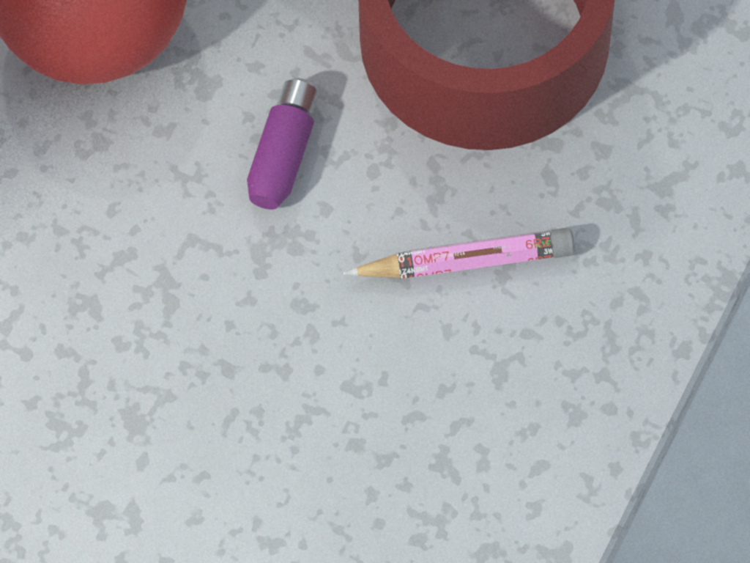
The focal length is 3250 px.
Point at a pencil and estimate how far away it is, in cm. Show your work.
Pixel: (471, 255)
Edges: (343, 273), (573, 241)
Size in the image = √((573 - 343)² + (273 - 241)²) = 232 px
Actual size ≈ 8.6 cm
Depth = focal length × actual size / size in the image = 3250 × 8.6 / 232 = 120.5 cm
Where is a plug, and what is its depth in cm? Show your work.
Pixel: (282, 144)
Edges: (261, 207), (304, 79)
Size in the image = √((304 - 261)² + (207 - 79)²) = 135 px
Actual size ≈ 5.2 cm
Depth = focal length × actual size / size in the image = 3250 × 5.2 / 135 = 125.2 cm
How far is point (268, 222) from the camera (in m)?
1.214
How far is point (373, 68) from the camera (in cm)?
122.0
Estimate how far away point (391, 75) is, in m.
1.202
